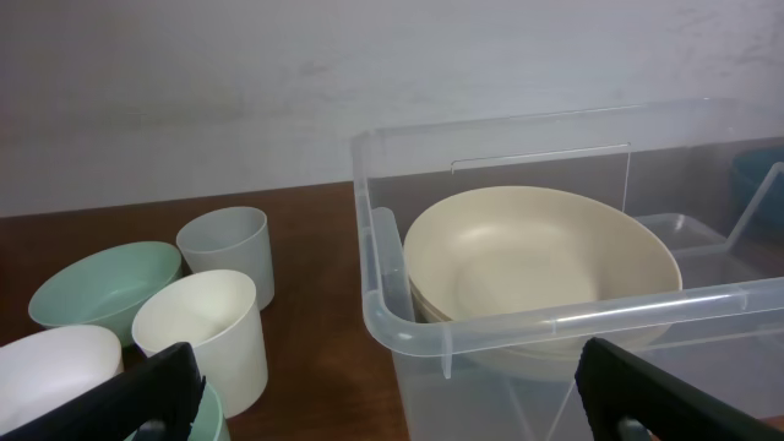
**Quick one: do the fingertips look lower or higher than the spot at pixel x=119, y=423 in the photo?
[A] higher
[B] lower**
[A]

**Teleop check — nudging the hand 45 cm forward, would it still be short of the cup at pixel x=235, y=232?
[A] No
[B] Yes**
[A]

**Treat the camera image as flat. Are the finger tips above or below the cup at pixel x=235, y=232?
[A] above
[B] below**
[B]

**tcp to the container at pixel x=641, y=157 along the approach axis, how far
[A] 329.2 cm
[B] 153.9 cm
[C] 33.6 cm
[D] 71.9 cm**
[C]

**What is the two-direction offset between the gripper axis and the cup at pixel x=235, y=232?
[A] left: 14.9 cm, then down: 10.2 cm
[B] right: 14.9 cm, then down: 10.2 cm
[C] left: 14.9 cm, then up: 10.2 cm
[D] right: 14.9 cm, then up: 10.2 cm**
[A]

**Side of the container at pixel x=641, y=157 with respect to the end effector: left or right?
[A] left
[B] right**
[B]

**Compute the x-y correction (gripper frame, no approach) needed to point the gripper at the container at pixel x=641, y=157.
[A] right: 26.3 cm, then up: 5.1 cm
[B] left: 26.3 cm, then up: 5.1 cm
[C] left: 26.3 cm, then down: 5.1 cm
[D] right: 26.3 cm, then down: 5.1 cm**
[D]

